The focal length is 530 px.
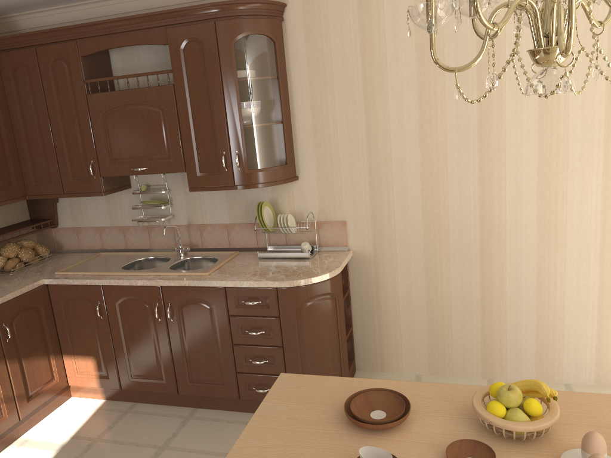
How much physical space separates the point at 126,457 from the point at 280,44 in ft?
7.97

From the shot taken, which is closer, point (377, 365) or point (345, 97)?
point (345, 97)

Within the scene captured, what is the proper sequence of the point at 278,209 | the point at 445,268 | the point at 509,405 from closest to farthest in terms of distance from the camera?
the point at 509,405 < the point at 445,268 < the point at 278,209

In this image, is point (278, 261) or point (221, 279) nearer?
point (221, 279)

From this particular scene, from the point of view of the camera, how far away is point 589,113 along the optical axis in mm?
2749

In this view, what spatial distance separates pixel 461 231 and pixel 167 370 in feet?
6.33

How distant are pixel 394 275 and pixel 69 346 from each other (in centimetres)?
210

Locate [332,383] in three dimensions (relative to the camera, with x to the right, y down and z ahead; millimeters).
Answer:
(96, 543, 1864)

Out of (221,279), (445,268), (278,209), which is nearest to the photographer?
(221,279)

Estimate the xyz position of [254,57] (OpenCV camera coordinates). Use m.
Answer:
(-0.28, -0.95, 2.95)

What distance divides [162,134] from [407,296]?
178 centimetres

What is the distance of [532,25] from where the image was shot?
107 cm

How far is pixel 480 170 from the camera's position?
2.97 metres

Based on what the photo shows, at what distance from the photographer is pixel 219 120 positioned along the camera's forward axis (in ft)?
9.88

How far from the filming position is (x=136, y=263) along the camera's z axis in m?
3.52

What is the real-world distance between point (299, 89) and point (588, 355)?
89.9 inches

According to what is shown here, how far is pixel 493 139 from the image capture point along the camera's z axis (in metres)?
2.91

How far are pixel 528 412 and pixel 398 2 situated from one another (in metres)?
2.24

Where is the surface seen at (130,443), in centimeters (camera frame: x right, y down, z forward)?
(-97, 119, 293)

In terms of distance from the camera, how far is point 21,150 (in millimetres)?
3455

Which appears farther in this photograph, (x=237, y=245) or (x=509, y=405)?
(x=237, y=245)

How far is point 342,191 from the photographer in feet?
10.6

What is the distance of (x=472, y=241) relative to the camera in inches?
121
